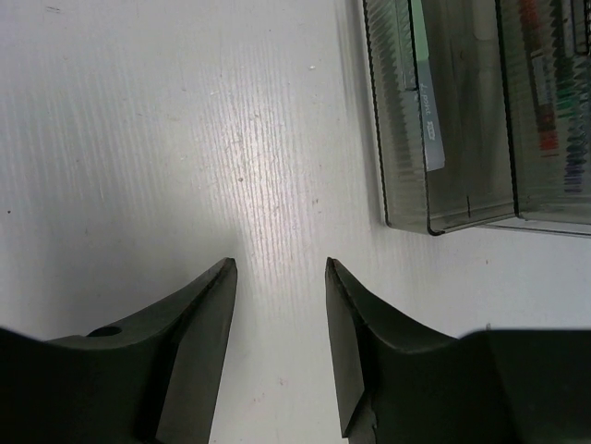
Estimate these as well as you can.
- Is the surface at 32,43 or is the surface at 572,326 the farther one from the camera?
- It would be the surface at 572,326.
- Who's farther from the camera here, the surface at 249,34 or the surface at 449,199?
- I think the surface at 449,199.
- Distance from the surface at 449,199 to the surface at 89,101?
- Around 25.1 centimetres, point to point.
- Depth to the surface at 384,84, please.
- It's 23.6 centimetres away.
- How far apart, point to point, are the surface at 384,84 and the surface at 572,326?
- My estimate is 28.7 centimetres.
